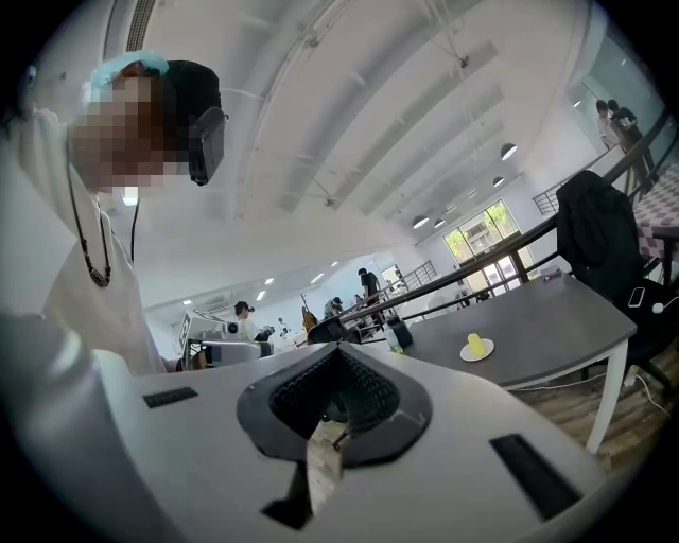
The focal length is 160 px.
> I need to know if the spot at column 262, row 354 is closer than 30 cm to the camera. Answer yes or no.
yes
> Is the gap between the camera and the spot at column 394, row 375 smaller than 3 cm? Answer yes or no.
no
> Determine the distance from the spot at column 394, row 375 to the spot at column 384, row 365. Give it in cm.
Approximately 1.0 cm.
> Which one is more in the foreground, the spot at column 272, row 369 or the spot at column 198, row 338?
Closer: the spot at column 272, row 369
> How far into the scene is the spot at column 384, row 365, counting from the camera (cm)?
About 7.6 cm from the camera.
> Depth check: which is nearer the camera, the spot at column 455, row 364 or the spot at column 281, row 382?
I'd say the spot at column 281, row 382.
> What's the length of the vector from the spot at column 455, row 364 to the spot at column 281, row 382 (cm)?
Looks like 41.8 cm.
